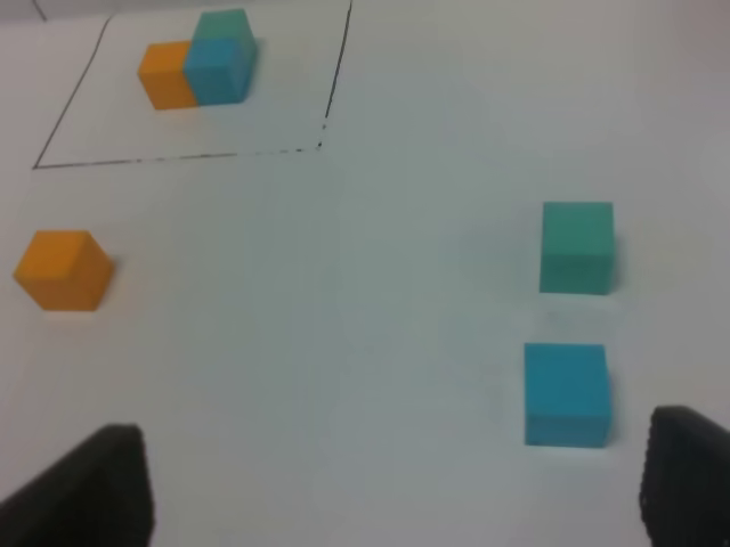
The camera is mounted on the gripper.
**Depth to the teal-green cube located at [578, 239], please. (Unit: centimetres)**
approximately 40.5 centimetres

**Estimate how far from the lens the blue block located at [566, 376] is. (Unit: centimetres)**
approximately 35.5 centimetres

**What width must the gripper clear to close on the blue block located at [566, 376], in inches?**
approximately 1.6 inches

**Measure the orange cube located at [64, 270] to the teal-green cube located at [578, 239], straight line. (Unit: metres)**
approximately 0.323 metres

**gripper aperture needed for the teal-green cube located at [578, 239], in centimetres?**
approximately 4.0 centimetres

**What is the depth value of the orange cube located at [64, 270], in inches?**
approximately 17.9 inches

